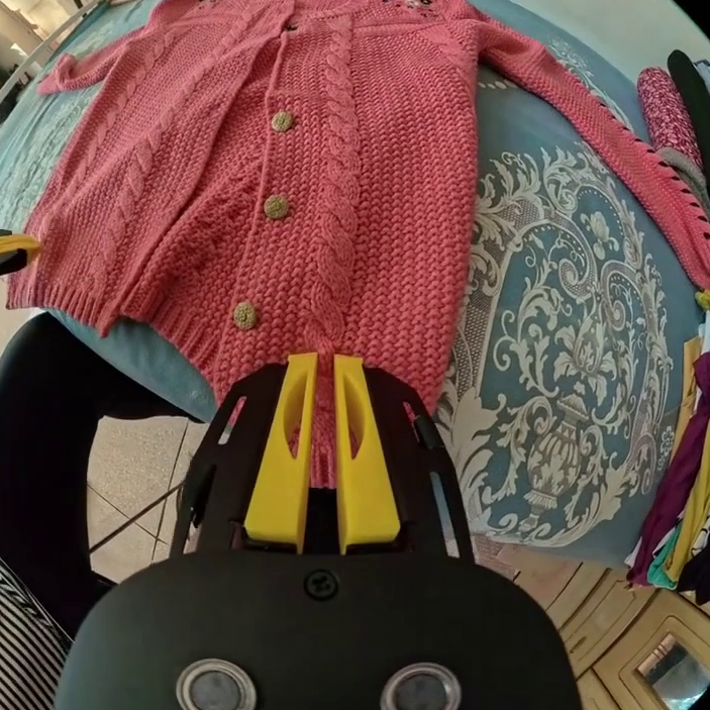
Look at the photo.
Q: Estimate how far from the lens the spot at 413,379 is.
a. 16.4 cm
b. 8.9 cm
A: a
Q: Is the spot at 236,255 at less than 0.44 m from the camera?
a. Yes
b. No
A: a
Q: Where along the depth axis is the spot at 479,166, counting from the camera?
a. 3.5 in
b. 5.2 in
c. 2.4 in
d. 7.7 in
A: d
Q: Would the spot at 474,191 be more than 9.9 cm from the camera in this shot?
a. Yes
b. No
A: a
